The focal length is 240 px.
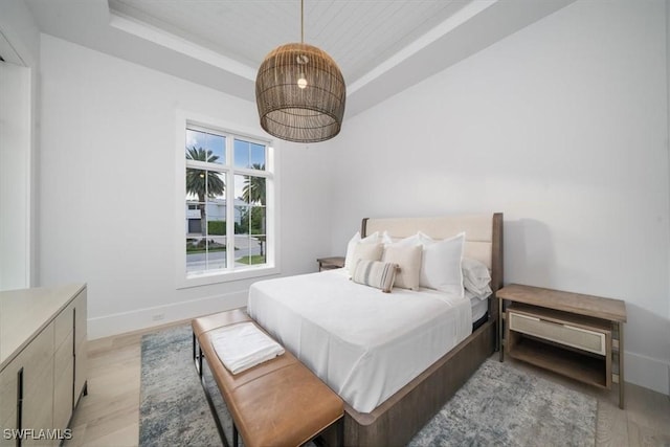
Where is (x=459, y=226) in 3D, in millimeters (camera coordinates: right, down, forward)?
(1326, 34, 2564)

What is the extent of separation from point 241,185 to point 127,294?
188 cm

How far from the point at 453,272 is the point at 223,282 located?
9.43 ft

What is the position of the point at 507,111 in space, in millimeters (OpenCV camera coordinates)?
(1724, -1121, 2400)

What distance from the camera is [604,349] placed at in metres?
1.56

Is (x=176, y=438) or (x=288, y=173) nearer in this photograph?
(x=176, y=438)

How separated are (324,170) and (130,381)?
359 cm

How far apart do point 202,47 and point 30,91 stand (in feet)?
5.13

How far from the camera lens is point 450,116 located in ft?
9.24

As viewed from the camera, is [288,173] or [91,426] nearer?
[91,426]

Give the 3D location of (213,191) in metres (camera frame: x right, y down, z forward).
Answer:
(-1.71, -0.45, 3.36)

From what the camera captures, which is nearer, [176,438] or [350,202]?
[176,438]

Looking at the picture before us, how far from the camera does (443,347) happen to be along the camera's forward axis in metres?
1.61

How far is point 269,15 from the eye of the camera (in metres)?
2.32

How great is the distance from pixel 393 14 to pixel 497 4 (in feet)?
2.87

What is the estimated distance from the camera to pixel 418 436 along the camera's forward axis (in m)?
1.34

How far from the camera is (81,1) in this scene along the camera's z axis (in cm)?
198

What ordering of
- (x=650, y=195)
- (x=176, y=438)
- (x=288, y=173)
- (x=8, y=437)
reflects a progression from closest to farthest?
(x=8, y=437) < (x=176, y=438) < (x=650, y=195) < (x=288, y=173)

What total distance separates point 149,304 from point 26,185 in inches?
60.1

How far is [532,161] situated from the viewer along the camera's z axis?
225cm

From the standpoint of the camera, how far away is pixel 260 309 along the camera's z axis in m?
2.03

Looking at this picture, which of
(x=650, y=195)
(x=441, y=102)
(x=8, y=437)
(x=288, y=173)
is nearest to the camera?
(x=8, y=437)

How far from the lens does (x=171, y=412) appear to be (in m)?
1.52
